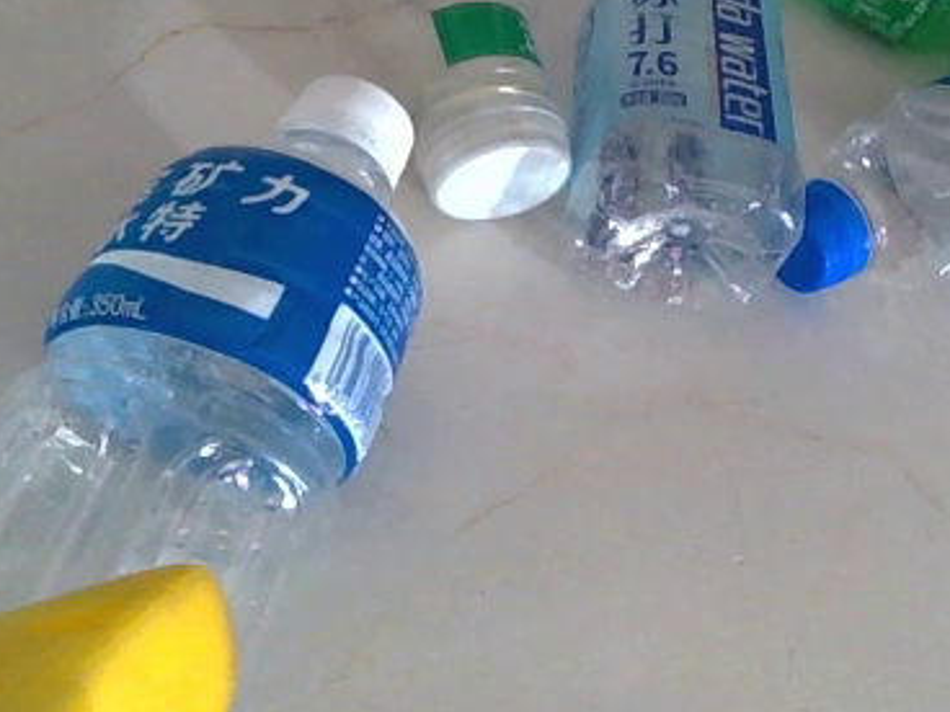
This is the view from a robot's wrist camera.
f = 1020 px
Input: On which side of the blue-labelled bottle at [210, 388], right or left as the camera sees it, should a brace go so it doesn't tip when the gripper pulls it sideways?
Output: Right.
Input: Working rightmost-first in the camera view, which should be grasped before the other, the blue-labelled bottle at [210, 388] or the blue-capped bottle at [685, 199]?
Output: The blue-capped bottle.
